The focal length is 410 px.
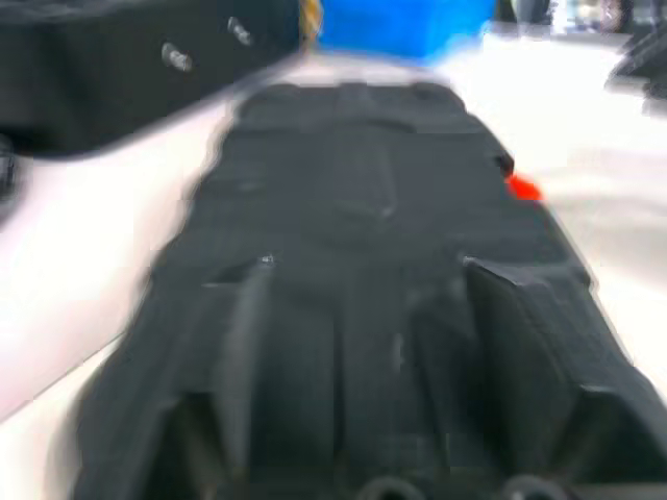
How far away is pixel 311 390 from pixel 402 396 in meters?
0.018

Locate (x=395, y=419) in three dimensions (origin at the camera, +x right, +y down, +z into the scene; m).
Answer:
(0.011, 0.031, 0.077)

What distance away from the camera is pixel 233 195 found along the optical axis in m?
0.132

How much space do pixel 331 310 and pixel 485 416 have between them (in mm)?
38

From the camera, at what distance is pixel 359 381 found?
82 mm

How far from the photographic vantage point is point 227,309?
2.53 inches

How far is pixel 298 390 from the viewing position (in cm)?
8.1

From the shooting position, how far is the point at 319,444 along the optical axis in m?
0.074

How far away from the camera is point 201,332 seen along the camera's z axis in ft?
0.200

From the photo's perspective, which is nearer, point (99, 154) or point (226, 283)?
point (226, 283)

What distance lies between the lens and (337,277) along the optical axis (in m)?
0.101

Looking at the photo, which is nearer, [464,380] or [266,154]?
[464,380]

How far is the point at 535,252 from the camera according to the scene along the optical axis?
110mm

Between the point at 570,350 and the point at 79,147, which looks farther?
the point at 79,147

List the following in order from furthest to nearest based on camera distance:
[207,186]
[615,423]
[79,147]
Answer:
[79,147]
[207,186]
[615,423]

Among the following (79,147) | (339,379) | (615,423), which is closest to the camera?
(615,423)

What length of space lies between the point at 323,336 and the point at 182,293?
3.4 centimetres

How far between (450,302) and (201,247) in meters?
0.065

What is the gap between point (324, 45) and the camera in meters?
0.541

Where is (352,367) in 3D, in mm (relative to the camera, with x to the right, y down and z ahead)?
(4, 23, 84)

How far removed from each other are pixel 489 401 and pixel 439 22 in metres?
0.509

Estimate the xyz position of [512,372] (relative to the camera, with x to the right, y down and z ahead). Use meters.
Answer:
(0.029, 0.020, 0.068)

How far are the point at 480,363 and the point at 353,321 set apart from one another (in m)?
0.028
